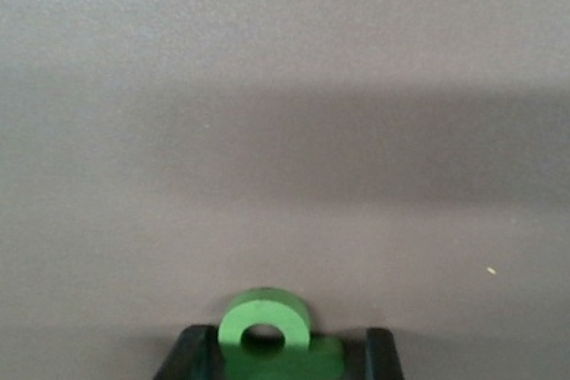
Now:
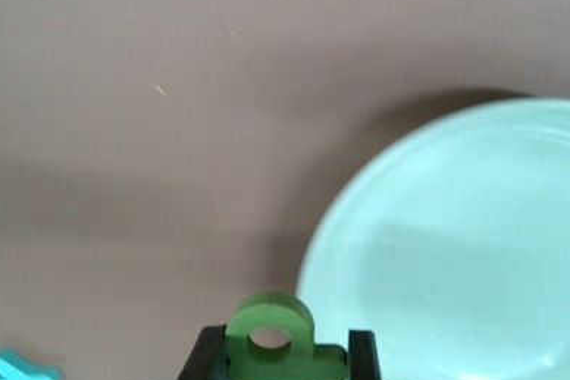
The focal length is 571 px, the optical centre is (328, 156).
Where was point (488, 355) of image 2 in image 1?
out of view
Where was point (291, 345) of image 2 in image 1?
moved
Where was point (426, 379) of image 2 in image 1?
out of view
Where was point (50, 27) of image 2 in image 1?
[321, 197]
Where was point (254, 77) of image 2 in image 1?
out of view
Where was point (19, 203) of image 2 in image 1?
out of view
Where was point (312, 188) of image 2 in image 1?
out of view
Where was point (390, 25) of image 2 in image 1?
out of view
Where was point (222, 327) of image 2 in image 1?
on the gripper
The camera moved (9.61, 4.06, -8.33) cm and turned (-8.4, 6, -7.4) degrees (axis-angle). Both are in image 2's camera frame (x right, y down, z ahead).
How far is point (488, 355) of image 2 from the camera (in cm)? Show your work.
In image 1: out of view, so can't triangulate
Depth ≈ 29.2 cm
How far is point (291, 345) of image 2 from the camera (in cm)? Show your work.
In image 1: it moved, so can't triangulate
Depth ≈ 15.1 cm
